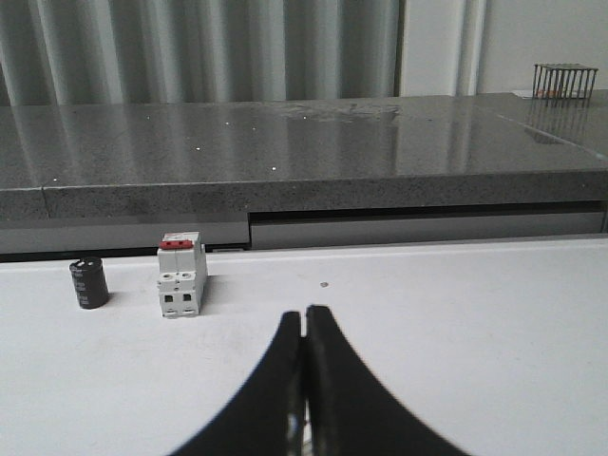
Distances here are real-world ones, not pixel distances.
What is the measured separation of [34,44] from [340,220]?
2.830ft

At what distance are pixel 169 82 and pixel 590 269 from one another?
0.89m

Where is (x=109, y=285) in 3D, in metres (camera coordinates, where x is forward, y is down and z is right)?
(0.520, 0.076, -0.211)

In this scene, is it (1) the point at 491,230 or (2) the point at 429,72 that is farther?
(2) the point at 429,72

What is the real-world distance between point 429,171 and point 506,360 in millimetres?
249

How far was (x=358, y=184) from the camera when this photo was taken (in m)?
0.56

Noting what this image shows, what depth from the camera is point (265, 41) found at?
1029mm

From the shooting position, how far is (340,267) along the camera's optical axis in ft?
1.81

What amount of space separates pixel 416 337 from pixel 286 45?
783 mm

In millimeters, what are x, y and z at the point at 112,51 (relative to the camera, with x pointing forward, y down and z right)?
(1016, -356, -406)

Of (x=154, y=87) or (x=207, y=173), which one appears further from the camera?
(x=154, y=87)

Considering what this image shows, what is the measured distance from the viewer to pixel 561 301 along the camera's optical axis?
1.569ft

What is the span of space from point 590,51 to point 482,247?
803 millimetres

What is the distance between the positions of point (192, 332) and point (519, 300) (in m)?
0.33

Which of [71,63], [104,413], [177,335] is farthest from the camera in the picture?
[71,63]

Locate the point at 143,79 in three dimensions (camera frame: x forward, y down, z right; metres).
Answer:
(1.075, -0.314, -0.359)

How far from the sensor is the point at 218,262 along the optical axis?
563mm

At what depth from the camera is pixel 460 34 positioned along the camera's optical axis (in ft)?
3.42

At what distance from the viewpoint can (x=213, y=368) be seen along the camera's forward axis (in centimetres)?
39.4

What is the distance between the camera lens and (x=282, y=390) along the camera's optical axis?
7.7cm

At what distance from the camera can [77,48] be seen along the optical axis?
1033mm

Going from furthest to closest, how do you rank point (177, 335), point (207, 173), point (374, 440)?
point (207, 173), point (177, 335), point (374, 440)

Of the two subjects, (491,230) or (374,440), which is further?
(491,230)
